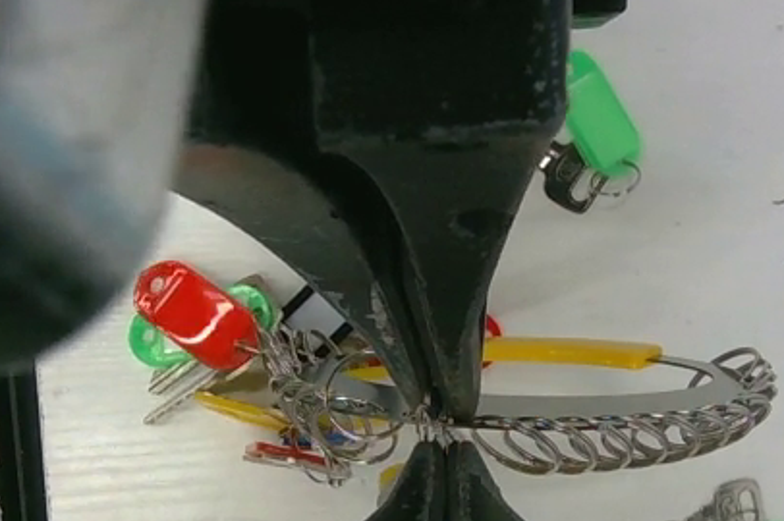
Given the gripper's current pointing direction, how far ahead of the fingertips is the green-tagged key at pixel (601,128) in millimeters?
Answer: 156
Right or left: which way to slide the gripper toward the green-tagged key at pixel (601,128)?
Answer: right
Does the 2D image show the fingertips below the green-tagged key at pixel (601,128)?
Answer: yes
